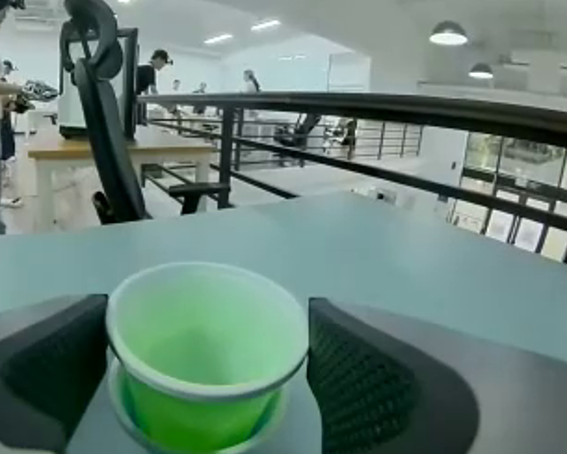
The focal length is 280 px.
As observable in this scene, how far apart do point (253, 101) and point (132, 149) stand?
57.3 cm

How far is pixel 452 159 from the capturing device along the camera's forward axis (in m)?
7.022

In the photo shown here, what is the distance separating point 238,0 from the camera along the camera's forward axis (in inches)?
109.18

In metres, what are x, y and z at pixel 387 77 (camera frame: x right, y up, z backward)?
(2.326, 3.000, -5.495)

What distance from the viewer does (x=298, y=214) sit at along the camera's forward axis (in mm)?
570

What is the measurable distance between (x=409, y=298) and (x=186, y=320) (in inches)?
12.43

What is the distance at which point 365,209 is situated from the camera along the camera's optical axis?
652mm

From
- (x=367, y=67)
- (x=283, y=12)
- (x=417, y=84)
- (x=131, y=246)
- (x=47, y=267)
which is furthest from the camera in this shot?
(x=417, y=84)

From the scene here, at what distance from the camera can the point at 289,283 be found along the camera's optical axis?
35.0 centimetres

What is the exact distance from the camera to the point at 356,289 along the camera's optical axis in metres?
0.358

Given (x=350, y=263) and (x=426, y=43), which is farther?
(x=426, y=43)

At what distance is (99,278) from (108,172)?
24.9 cm

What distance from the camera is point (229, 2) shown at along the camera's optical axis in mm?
2717

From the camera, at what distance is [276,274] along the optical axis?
364mm

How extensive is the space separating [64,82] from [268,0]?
331.8cm

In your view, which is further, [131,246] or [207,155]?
[207,155]

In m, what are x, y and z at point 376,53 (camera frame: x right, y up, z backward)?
(1.963, 3.222, -4.916)

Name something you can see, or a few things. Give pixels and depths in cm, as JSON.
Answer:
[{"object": "green cup", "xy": [207, 352], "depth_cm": 10.8}]
